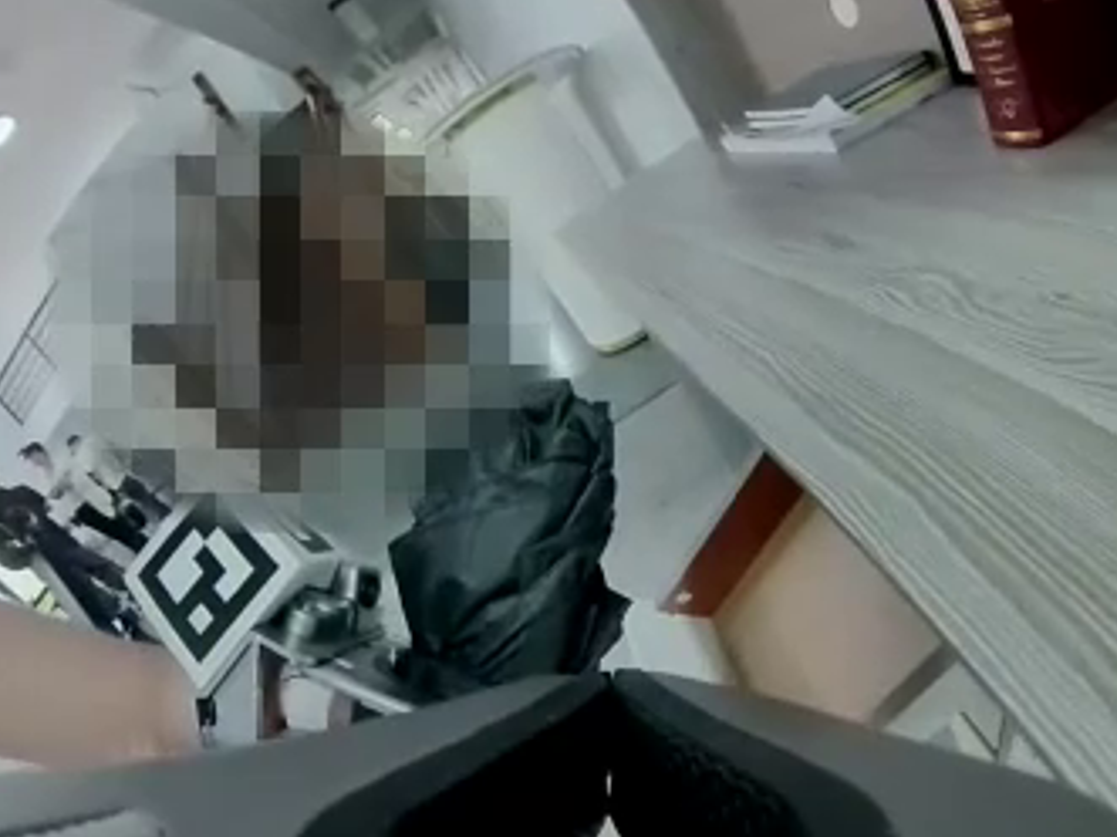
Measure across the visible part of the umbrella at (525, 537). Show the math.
True size ≈ 9.7 cm
Endpoints: (390, 547), (612, 531)
Apparent size = √((612 - 390)² + (547 - 531)²) = 223 px
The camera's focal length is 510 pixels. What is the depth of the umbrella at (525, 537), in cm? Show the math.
Depth = focal length × true size / apparent size = 510 × 9.7 / 223 = 22.2 cm
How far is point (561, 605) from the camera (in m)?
0.202
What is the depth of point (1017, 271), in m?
0.203
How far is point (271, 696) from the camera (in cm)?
15.7
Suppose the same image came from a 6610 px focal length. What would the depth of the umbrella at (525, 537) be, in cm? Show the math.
Depth = focal length × true size / apparent size = 6610 × 9.7 / 223 = 287.5 cm
